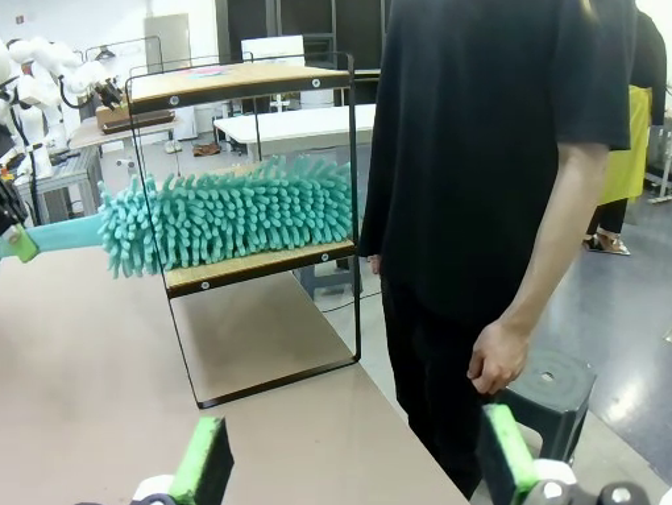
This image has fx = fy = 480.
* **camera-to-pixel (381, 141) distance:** 76.4 cm.
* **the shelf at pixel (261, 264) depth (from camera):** 47.9 cm.
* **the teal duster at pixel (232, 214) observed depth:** 48.3 cm.
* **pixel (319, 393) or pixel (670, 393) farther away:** Pixel (670, 393).
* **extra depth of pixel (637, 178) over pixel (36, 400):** 178.0 cm.
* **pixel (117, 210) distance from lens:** 45.1 cm.
